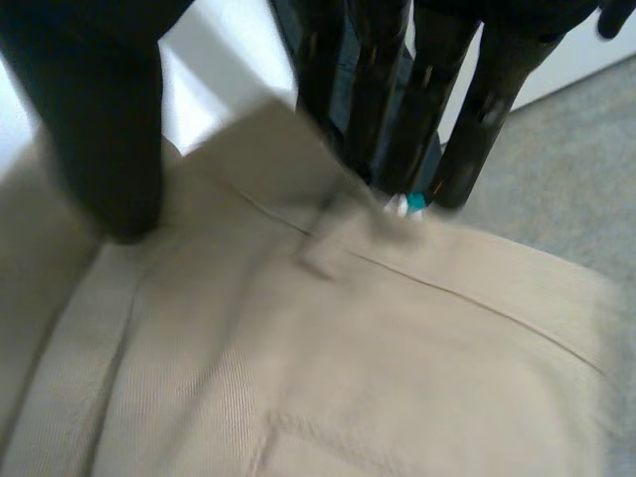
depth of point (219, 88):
317 millimeters.
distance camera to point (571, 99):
729 millimeters.
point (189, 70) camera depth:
294 millimeters.
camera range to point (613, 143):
640 millimeters.
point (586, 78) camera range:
733 millimeters.
